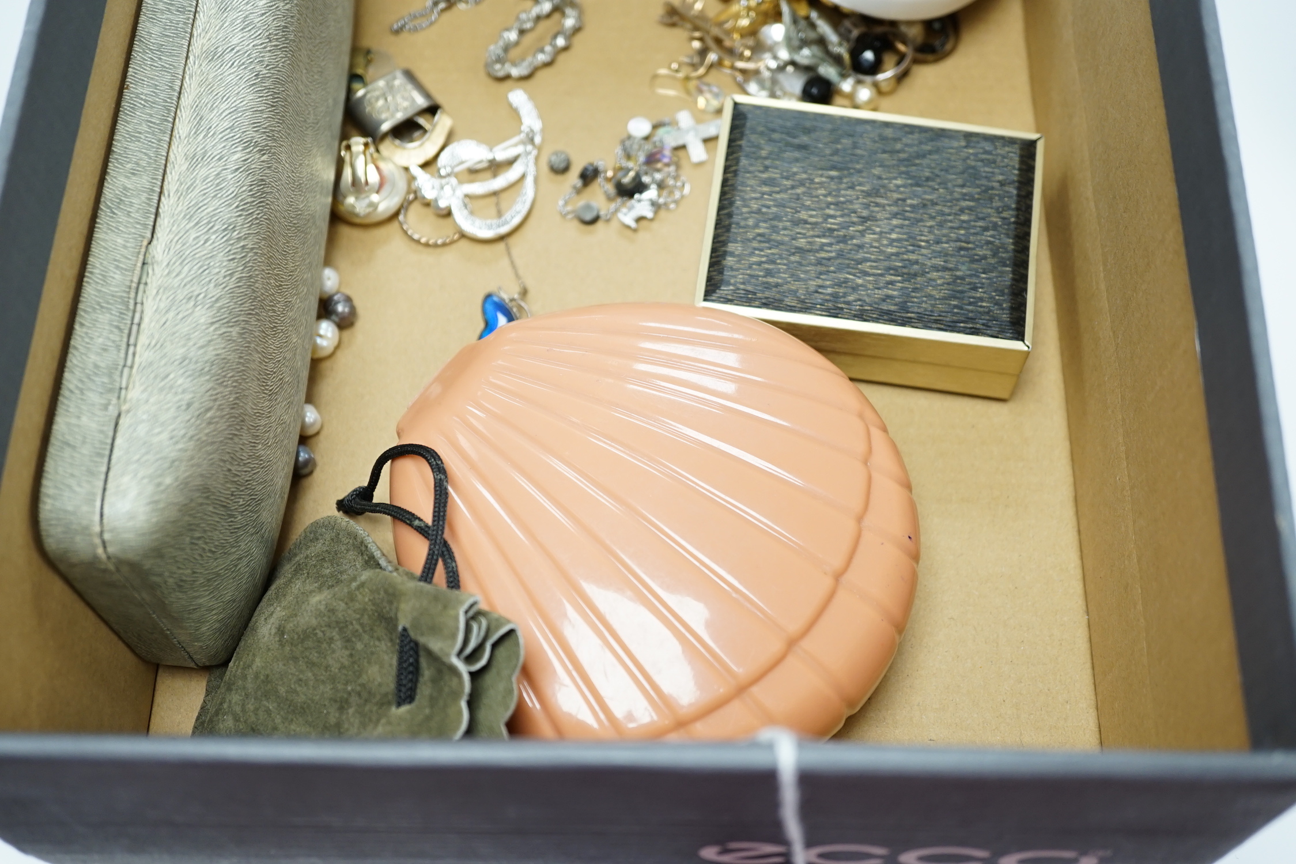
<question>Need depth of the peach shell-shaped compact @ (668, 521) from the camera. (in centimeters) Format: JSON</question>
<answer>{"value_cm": 33.0}</answer>
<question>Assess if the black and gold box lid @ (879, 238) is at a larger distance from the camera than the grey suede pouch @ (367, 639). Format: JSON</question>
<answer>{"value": true}</answer>
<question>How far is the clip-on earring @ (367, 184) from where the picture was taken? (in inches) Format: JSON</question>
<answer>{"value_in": 15.9}</answer>
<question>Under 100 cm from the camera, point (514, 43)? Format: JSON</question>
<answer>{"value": true}</answer>
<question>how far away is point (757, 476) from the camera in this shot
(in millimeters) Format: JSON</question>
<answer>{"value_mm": 336}</answer>
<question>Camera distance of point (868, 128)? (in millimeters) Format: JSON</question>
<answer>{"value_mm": 387}</answer>
